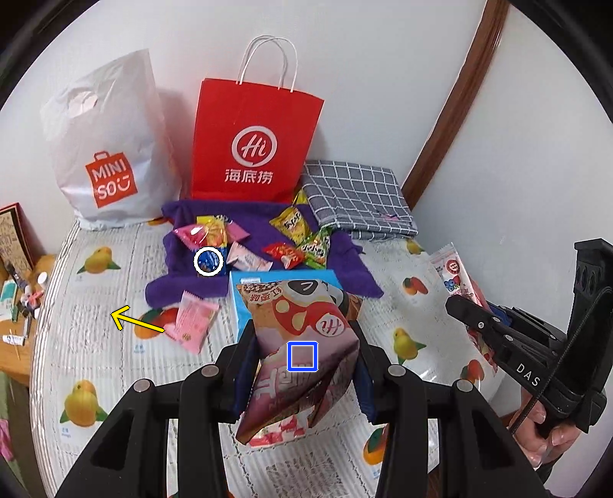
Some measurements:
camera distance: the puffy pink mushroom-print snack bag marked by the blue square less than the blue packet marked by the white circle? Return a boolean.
True
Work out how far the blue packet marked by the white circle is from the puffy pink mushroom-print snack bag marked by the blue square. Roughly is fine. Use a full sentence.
Measured in 3D, the distance from the blue packet marked by the white circle to the puffy pink mushroom-print snack bag marked by the blue square is 285 millimeters.
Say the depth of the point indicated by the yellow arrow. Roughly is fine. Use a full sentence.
Seen from the camera, the point indicated by the yellow arrow lies at a depth of 247 millimeters.
